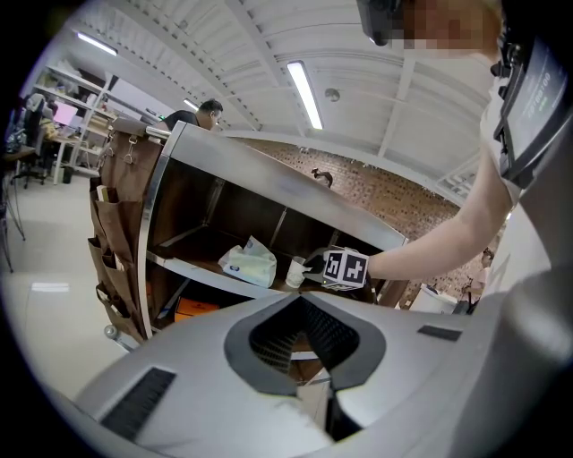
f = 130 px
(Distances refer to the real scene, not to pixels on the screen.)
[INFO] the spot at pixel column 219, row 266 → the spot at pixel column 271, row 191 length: 0.268 meters
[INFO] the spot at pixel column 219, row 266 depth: 0.361 meters
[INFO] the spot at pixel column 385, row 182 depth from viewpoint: 2.031 meters
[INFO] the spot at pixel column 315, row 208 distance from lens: 0.297 meters
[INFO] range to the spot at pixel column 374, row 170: 2.102 meters
